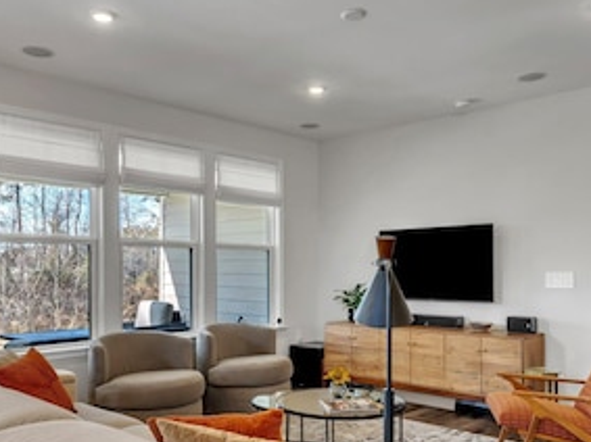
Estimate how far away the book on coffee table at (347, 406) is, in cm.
351.4
